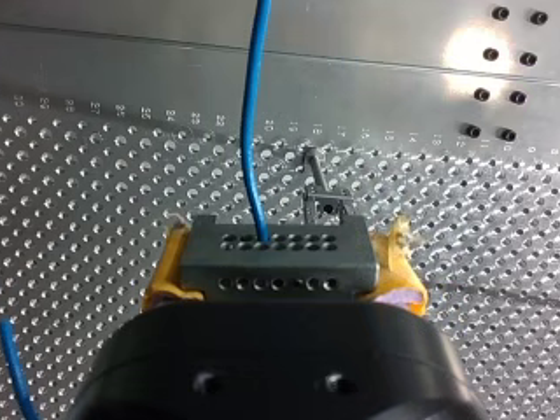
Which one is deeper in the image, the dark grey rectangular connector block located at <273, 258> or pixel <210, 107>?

pixel <210, 107>

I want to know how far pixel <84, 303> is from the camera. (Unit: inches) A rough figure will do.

about 19 in

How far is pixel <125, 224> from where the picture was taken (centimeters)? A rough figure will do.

about 46 cm

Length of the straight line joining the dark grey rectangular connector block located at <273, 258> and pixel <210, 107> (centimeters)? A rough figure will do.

about 33 cm

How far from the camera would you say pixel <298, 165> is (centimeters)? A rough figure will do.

about 44 cm

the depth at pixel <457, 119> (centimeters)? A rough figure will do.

about 43 cm

